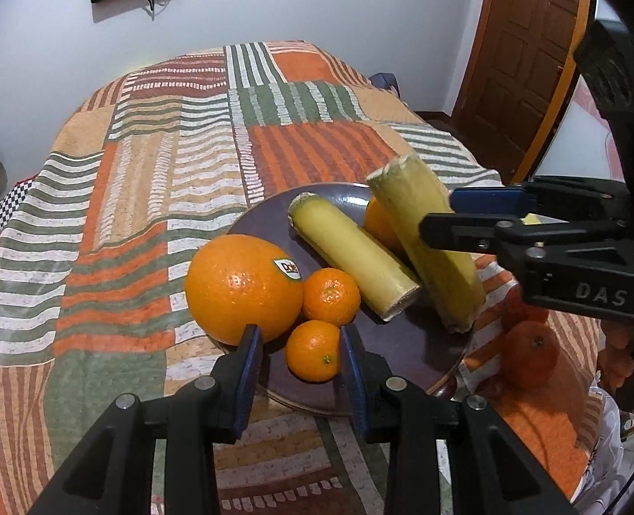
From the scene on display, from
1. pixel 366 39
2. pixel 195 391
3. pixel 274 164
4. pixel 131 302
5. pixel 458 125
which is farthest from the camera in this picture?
pixel 458 125

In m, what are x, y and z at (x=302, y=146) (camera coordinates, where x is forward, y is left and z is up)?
(0.313, 0.017, 0.136)

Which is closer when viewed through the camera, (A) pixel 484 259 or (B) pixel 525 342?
(B) pixel 525 342

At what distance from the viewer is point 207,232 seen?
0.715ft

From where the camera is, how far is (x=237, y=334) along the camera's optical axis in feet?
0.421

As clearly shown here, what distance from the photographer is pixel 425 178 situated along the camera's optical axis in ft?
0.472

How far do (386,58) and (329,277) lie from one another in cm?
174.5

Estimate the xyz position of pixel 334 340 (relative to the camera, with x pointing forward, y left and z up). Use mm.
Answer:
(140, -10, -44)

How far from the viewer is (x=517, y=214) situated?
128 mm

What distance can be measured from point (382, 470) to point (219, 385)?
0.373ft

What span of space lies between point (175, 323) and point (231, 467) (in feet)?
0.336

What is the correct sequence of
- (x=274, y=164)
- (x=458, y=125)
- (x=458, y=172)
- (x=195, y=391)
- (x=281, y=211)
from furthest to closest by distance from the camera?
(x=458, y=125) > (x=458, y=172) > (x=274, y=164) > (x=281, y=211) > (x=195, y=391)

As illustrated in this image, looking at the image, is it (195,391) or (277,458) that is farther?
(277,458)

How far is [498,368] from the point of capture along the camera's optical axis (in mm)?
158

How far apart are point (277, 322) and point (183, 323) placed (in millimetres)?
77

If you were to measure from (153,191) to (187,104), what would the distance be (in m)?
0.216

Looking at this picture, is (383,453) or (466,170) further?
(466,170)

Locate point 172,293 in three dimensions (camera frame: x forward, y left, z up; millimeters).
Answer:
(175, 104, -26)

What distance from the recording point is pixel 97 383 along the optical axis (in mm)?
123

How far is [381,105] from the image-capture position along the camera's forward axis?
443 millimetres

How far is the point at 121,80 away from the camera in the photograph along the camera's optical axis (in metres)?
0.336

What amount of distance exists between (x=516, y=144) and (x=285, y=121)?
188.4cm

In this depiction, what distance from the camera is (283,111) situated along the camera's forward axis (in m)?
0.376
